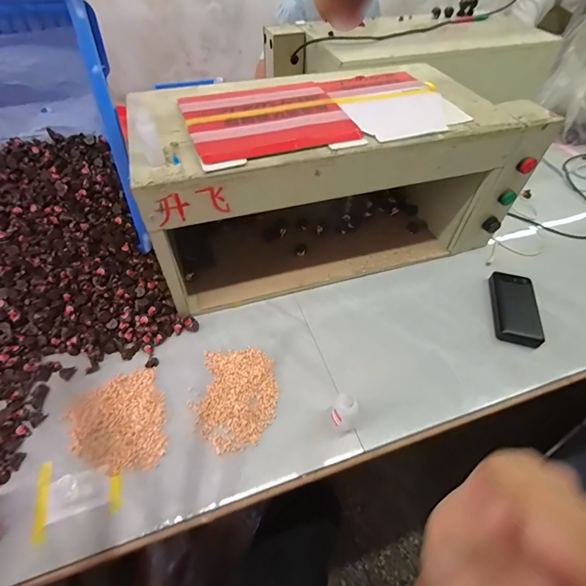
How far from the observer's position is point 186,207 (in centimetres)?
46.3

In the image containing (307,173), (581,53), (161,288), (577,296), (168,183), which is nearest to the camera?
(168,183)

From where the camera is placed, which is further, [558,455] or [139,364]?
[558,455]

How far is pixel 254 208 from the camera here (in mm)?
499

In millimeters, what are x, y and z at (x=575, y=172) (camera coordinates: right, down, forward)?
(773, -330, 958)

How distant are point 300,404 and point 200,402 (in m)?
0.155

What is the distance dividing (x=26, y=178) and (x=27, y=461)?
48.6cm

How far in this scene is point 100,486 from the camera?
18.11 inches

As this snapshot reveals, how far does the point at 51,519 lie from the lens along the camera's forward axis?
435 millimetres

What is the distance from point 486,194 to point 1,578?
89.8 cm

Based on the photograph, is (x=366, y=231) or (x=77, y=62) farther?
(x=366, y=231)

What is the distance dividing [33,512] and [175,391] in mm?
219

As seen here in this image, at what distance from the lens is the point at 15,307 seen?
57.4 centimetres

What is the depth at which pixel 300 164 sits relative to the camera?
1.554ft

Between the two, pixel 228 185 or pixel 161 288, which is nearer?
pixel 228 185

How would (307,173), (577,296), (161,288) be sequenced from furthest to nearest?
(577,296), (161,288), (307,173)

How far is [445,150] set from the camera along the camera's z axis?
0.524 m

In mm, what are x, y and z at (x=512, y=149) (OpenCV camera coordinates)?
(361, -236, 574)

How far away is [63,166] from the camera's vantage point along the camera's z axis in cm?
64.5

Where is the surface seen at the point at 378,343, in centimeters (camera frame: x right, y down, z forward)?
(15.1, 8.9, 61.7)

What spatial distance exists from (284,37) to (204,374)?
2.583 ft

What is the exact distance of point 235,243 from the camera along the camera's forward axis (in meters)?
0.740

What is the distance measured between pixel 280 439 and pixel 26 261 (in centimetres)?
52.7
